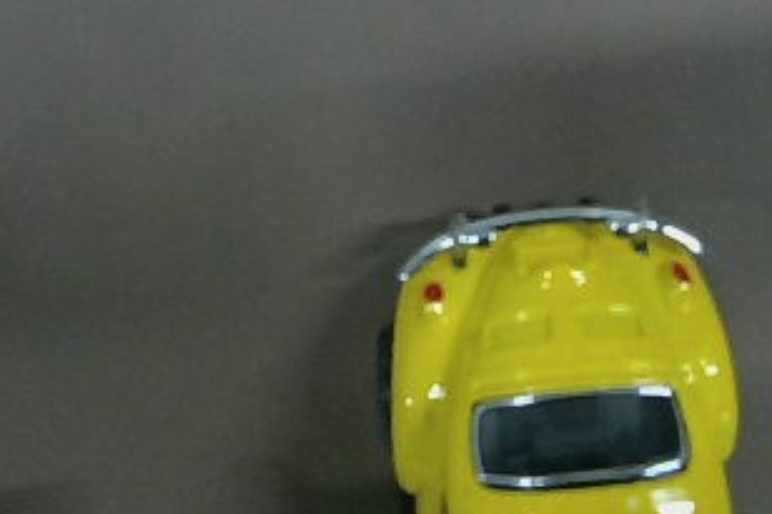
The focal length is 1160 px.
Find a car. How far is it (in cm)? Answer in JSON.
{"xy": [557, 354], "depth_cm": 14.8}
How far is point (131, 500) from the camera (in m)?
0.175
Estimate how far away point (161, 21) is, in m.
0.162
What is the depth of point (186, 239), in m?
0.168
